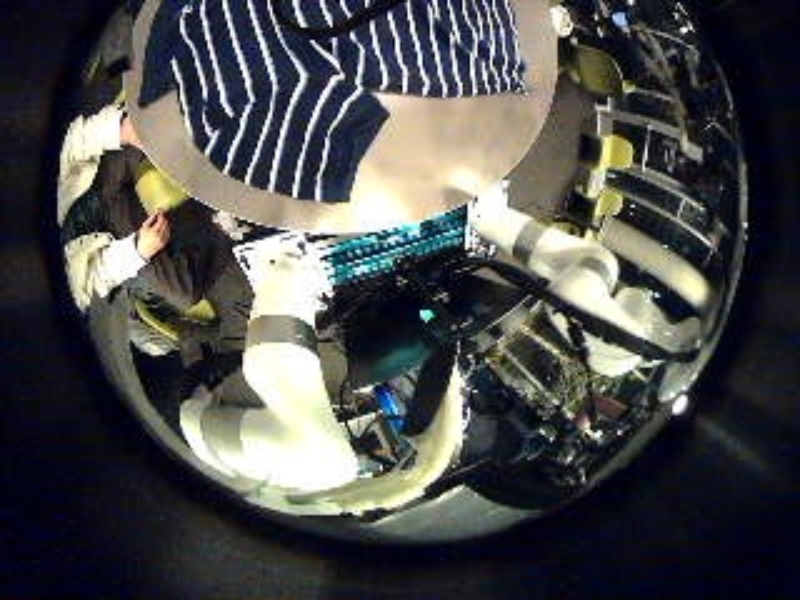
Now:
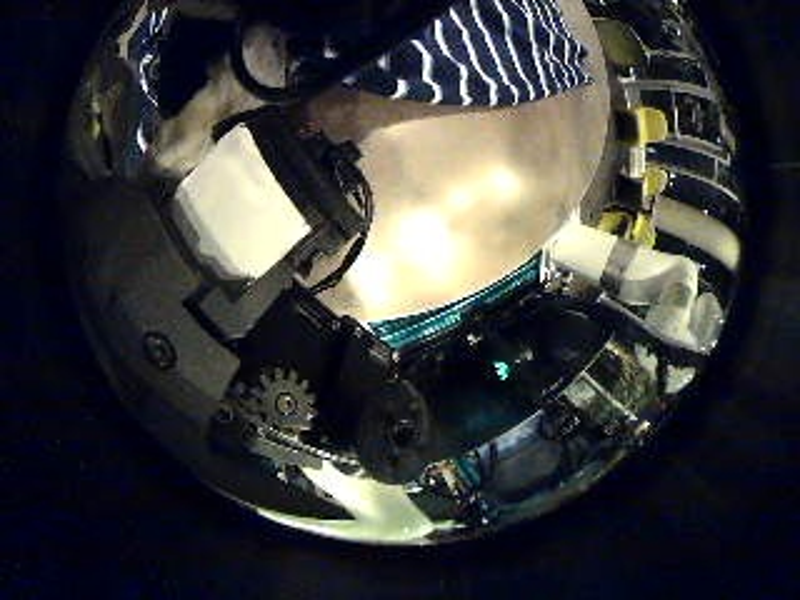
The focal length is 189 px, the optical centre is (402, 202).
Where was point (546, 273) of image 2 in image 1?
[470, 243]
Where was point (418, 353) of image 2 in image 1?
[355, 292]
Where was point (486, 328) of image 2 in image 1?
[414, 277]
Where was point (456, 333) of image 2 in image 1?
[387, 277]
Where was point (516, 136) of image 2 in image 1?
[435, 116]
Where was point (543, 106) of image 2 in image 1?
[469, 103]
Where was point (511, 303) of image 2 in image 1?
[437, 262]
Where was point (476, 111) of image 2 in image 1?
[411, 98]
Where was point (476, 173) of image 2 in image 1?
[404, 138]
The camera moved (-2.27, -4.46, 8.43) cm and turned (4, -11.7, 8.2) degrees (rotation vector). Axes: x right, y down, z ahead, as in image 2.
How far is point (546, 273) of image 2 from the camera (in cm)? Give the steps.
Same point in image 1: (470, 243)
Lens distortion: too large to triangulate
Depth by eye: about 30.9 cm
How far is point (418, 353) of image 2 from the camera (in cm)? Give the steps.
Same point in image 1: (355, 292)
Lens distortion: too large to triangulate
Depth by eye: about 27.1 cm
